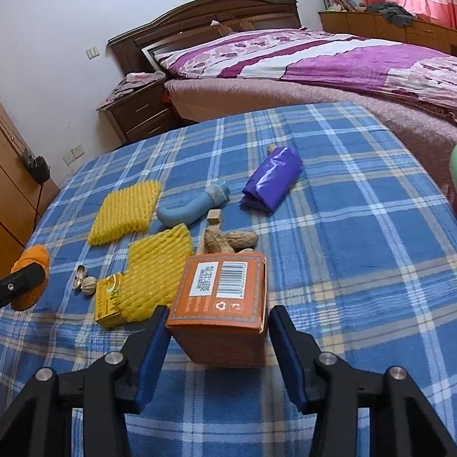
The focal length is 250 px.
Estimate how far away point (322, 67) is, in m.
0.652
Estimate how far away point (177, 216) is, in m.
0.223
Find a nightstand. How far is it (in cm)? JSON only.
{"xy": [138, 115], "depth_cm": 145.1}
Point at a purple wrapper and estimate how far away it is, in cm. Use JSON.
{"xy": [264, 190], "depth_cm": 20.8}
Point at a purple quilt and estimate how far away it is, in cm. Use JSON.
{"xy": [359, 71], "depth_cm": 54.5}
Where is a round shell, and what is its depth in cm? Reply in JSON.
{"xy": [88, 285], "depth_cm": 20.9}
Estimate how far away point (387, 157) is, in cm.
21.6
